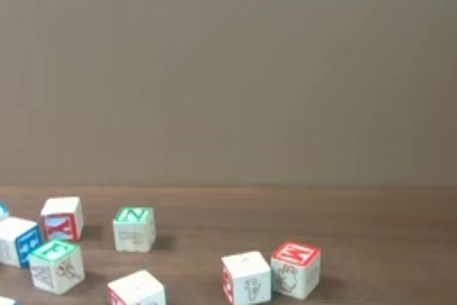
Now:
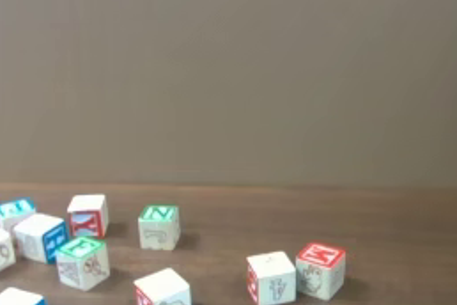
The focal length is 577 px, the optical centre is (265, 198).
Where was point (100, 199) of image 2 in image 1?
[74, 202]
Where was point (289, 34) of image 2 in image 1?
[263, 34]
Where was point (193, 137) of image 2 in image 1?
[169, 138]
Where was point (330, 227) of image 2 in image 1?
[305, 227]
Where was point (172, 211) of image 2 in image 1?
[147, 213]
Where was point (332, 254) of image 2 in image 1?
[306, 253]
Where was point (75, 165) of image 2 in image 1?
[49, 168]
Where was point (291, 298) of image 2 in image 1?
[266, 298]
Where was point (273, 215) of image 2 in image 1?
[249, 215]
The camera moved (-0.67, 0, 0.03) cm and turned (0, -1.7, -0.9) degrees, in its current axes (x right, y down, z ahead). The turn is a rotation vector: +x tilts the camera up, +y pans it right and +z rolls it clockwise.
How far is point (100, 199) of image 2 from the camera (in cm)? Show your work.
Match in image 1: (74, 202)
Lens distortion: small
Corrected for the turn = (74, 202) rotated by (0, 1.7, 0.9) degrees = (93, 199)
Parallax in x = 93 - 100 = -7 px, too small to triangulate
Depth by eye ≈ 53.1 cm
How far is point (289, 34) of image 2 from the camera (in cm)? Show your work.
Match in image 1: (263, 34)
Lens distortion: small
Corrected for the turn = (263, 34) rotated by (0, 1.7, 0.9) degrees = (283, 34)
Parallax in x = 283 - 289 = -6 px, too small to triangulate
Depth by eye ≈ 56.8 cm
